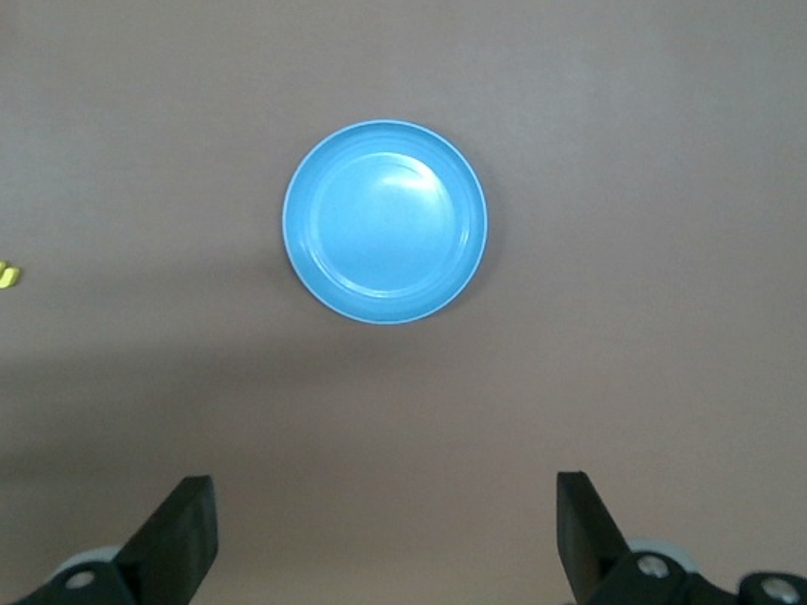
- gripper to the blue plate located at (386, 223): go left or go right?
- Left
- Along the gripper's forward direction, how far do the fingertips have left to the blue plate, in millimetres?
- 423 mm
